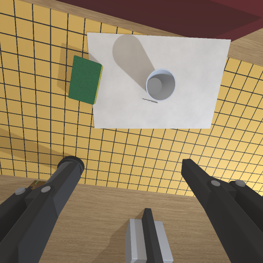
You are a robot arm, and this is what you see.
Along the approach vector, what's the offset from the TCP to the cup @ (160, 84)?
=> 12.3in
Tell me the up/down offset of the cup @ (160, 84) relative to the end effector's line of sight in the wrist image.
=> up: 3.5in
what sideways move puts the gripper in line with the cup @ (160, 84)?
=> right: 3.9in
Need to know: does aligning with the sponge @ (85, 80) require a leftward move of the jaws? (yes/no)
=> yes
